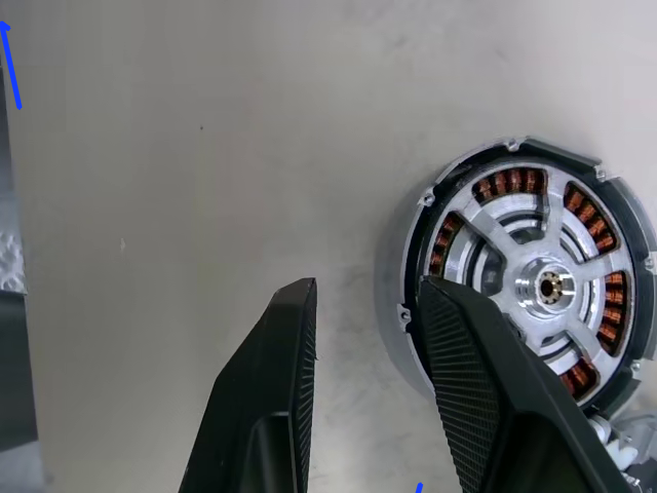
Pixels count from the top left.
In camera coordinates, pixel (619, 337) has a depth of 13.5 cm.
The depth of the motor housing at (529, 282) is 12.4 cm.
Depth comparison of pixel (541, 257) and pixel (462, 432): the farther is pixel (541, 257).
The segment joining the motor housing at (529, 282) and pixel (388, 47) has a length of 10.1 cm.
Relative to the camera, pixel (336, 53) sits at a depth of 15.0 cm.
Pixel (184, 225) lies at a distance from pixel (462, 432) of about 10.0 cm.
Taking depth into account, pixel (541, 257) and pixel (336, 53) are 10.2 cm apart.
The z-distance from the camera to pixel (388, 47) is 15.5 cm.
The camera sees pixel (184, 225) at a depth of 13.1 cm.
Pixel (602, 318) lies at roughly 13.6 cm from the camera.
